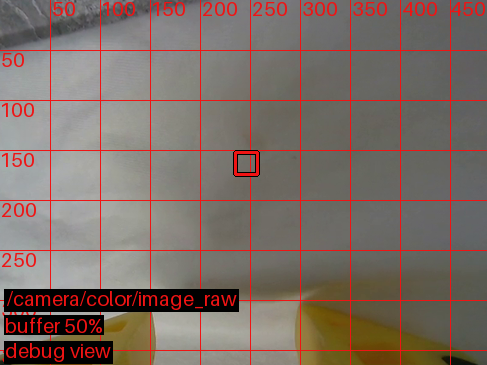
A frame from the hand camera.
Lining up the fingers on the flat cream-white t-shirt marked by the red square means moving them 1 centimetre to the right and 4 centimetres up.
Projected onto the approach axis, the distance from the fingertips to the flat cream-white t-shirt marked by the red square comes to 2 centimetres.
